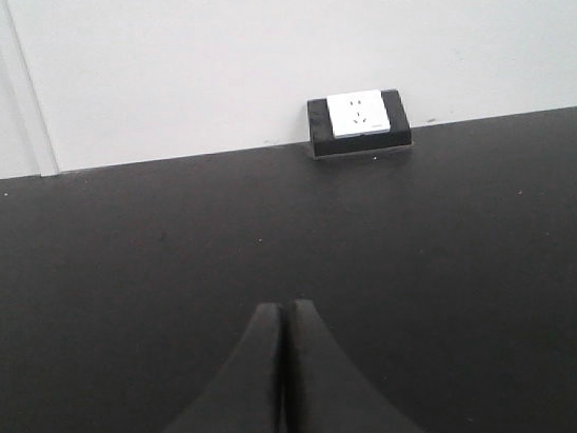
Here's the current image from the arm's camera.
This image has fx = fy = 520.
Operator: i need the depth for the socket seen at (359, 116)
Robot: around 785 mm
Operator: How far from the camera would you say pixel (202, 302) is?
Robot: around 451 mm
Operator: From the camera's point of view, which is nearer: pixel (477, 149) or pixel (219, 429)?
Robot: pixel (219, 429)
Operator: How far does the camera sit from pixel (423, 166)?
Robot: around 688 mm
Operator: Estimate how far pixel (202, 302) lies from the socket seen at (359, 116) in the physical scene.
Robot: around 443 mm
